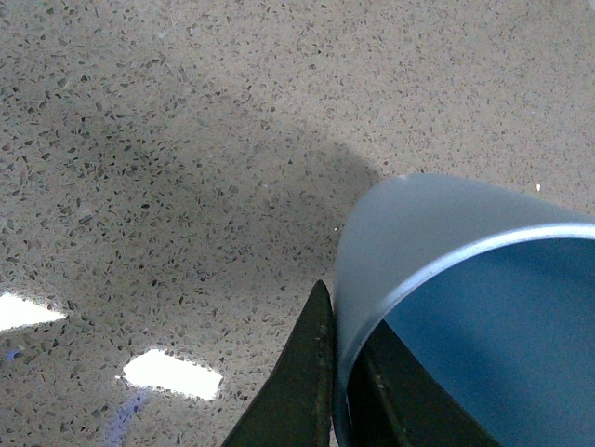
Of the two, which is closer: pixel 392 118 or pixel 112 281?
pixel 112 281

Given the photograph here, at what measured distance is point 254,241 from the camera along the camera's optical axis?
0.576 ft

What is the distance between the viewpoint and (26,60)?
0.133 meters

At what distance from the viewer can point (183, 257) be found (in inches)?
6.28

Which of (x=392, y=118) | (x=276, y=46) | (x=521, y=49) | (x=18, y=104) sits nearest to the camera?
(x=18, y=104)

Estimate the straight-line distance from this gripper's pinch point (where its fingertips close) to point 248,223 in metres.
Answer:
0.083

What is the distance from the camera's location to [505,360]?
4.87 inches

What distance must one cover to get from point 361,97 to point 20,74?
6.14 inches

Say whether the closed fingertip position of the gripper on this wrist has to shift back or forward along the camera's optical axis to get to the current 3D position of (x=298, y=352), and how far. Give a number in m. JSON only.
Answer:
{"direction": "back", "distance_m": 0.030}

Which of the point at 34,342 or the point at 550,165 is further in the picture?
the point at 550,165

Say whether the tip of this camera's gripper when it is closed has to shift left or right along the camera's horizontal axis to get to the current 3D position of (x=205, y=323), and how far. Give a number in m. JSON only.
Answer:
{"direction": "left", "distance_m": 0.049}

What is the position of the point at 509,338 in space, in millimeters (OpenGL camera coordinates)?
(73, -37, -125)

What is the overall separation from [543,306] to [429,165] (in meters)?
0.132

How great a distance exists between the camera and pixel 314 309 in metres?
0.085

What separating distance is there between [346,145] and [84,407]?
0.553 feet

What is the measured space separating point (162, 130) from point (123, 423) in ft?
0.394

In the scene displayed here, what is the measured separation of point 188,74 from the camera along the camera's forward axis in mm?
161

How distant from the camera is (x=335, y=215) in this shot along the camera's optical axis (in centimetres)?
19.8

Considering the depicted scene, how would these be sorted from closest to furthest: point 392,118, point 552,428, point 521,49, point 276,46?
point 552,428
point 276,46
point 392,118
point 521,49

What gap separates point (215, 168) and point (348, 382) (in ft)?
0.390

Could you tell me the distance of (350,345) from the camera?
0.072 metres

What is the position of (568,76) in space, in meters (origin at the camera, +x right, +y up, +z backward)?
(0.237, 0.133, -0.321)

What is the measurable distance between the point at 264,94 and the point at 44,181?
0.101 meters

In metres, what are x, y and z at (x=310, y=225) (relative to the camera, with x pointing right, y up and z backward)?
(0.007, 0.002, -0.190)

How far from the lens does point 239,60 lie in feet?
0.567

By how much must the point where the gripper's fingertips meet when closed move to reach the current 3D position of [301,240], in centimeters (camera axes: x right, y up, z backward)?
(-0.7, 1.6, -8.6)

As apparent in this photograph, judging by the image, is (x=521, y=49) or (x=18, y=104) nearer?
(x=18, y=104)
